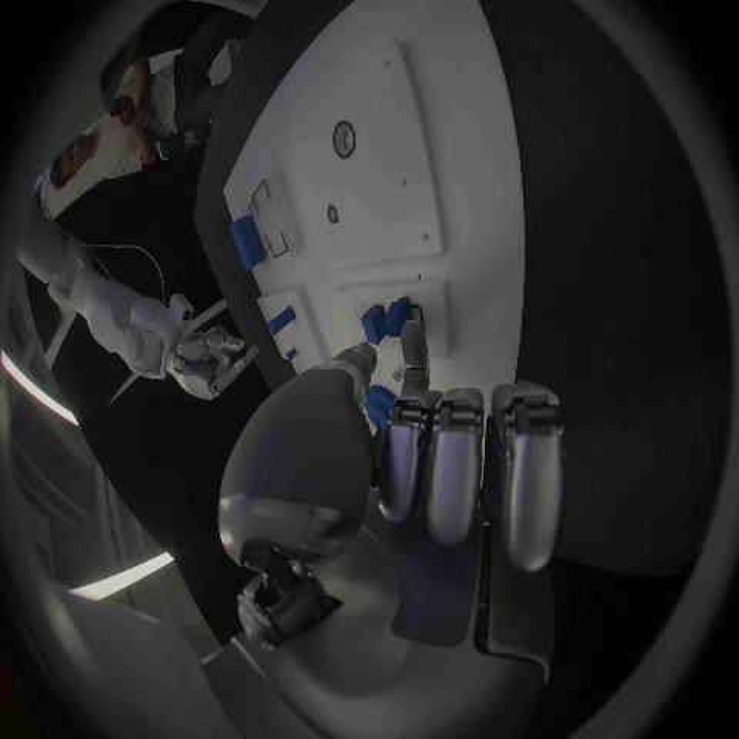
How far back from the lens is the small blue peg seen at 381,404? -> The camera's distance to the small blue peg seen at 381,404 comes out to 24.6 cm.
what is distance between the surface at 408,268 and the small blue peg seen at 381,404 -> In the real scene, the surface at 408,268 and the small blue peg seen at 381,404 are separated by 13.5 cm, point to point.
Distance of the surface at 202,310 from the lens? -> The surface at 202,310 lies at roughly 118.3 cm from the camera.
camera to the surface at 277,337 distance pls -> The camera sees the surface at 277,337 at a depth of 35.7 cm.
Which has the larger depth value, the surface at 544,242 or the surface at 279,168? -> For the surface at 544,242 versus the surface at 279,168, the deeper object is the surface at 279,168.
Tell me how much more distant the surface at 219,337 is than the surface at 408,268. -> The extra depth of the surface at 219,337 over the surface at 408,268 is 11.4 cm.
